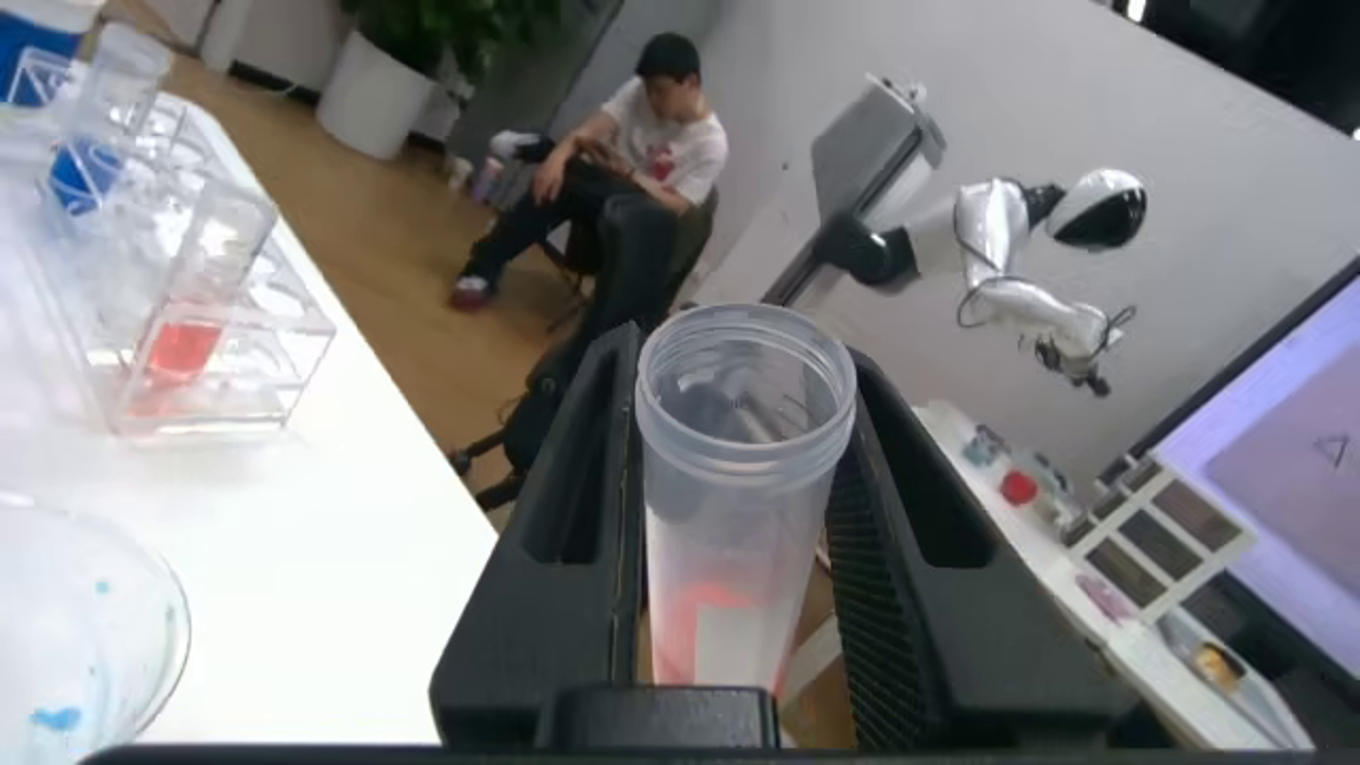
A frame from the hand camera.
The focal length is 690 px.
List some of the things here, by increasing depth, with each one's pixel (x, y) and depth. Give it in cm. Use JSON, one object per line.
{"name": "clear test tube rack", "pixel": [103, 264], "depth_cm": 37.7}
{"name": "black office chair", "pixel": [521, 436], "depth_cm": 106.2}
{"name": "red object", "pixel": [1016, 487], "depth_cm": 160.3}
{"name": "large display screen", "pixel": [1278, 447], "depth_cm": 210.4}
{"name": "green potted plant", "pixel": [381, 81], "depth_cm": 267.6}
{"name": "white plant pot", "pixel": [370, 103], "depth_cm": 271.3}

